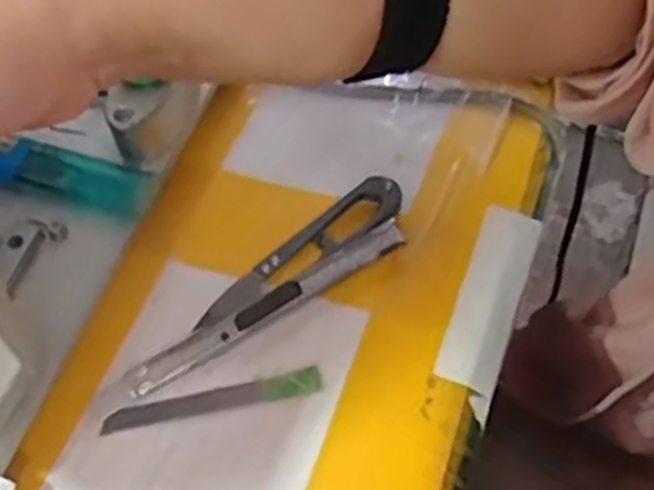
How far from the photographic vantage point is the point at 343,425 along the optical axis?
319 mm

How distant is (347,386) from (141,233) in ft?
0.368

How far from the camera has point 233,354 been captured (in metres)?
0.334

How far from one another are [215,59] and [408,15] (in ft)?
0.200

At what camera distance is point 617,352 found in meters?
0.398

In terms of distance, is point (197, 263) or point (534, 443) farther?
point (534, 443)

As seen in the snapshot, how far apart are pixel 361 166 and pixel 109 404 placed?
150 millimetres

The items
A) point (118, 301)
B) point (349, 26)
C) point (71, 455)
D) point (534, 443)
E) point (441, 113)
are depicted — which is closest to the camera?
point (349, 26)

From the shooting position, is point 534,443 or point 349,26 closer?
point 349,26

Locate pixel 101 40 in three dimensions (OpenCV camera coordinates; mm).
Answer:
(-62, -56, 238)

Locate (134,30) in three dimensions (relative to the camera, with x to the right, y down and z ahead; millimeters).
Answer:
(-54, -60, 241)

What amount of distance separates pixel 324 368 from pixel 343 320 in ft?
0.071

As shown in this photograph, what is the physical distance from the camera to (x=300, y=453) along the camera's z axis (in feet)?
1.031

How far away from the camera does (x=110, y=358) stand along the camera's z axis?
1.115ft

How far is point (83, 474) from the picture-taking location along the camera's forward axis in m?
0.313

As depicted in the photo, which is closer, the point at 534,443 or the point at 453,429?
the point at 453,429

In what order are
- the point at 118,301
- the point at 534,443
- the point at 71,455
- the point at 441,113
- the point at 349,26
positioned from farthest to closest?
the point at 534,443
the point at 441,113
the point at 118,301
the point at 71,455
the point at 349,26

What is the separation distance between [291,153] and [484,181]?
0.087 meters

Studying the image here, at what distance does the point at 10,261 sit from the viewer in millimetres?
338

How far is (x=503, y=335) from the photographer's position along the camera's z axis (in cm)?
34.2

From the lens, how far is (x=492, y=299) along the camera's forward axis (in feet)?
1.139

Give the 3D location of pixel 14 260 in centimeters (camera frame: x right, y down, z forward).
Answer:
(-12.2, 0.6, 33.8)

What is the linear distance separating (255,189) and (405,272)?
79mm
